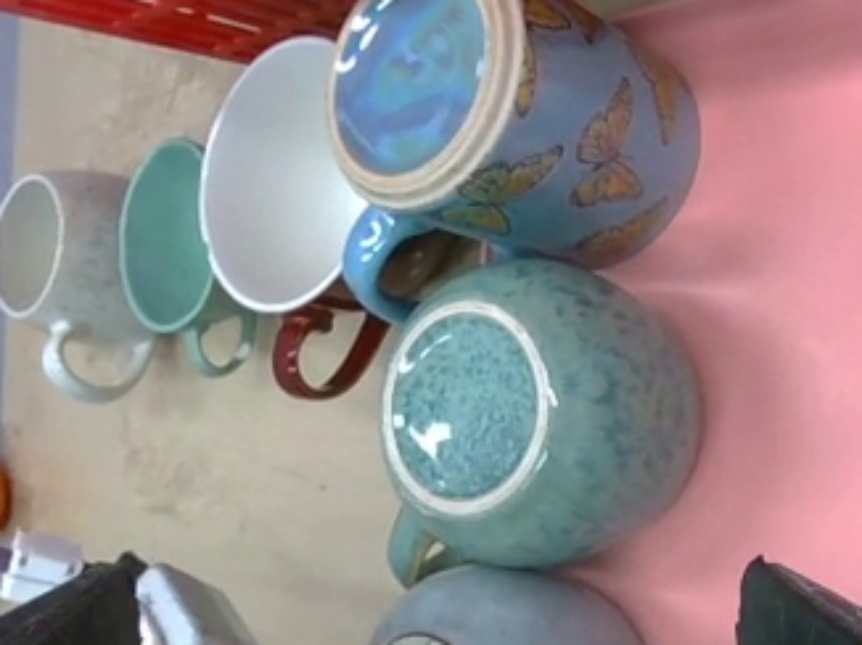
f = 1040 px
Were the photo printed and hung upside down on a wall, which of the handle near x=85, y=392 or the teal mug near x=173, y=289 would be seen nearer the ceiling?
the handle
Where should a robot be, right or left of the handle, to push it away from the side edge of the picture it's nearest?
left
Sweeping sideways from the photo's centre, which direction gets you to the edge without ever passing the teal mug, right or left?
right
